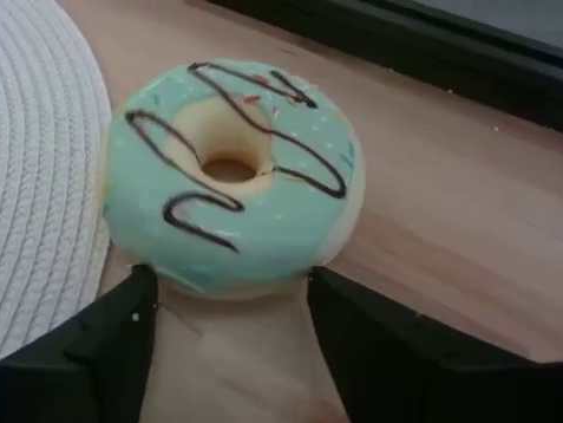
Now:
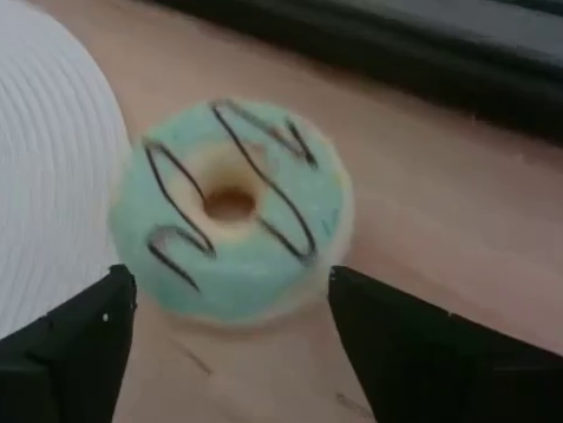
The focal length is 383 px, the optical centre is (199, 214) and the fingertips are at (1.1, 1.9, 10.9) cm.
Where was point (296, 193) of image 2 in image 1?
[306, 134]
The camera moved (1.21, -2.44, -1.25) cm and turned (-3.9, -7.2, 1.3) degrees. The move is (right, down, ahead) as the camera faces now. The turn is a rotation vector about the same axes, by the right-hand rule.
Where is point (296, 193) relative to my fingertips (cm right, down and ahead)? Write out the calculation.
Match in image 1: (306, 134)
Lens distortion: small
With the camera's turn undone = (306, 134) rotated by (3.9, 7.2, -1.3) degrees = (360, 99)
Shift in y = 99 − 193 = -94 px
Pixels from centre = 99 − 214 = -115 px
Depth = (focal length × move down − pixels from centre × move ahead) / shift = (383 × (-2.44) − (-115) × (-1.25)) / (-94) = (-934.52 − 143.75) / (-94) = -1078.27 / (-94) = 11.5 cm
Right of the camera = (x − centre x) × depth / focal length = (296 − 199) × 11.5 / 383 = 2.9 cm
Down from the camera = (y − centre y) × depth / focal length = (193 − 214) × 11.5 / 383 = -0.6 cm
From the fingertips = (right, down, depth) − fingertips = (2.9, -0.6, 11.5) − (1.1, 1.9, 10.9) = (1.8, -2.5, 0.6) cm
Between the fingers? no
